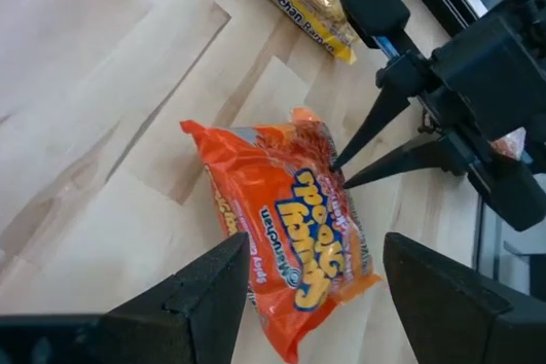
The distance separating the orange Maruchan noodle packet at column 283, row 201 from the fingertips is 0.098 m.
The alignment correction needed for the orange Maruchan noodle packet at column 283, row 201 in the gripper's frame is 0.013 m to the left and 0.022 m down.
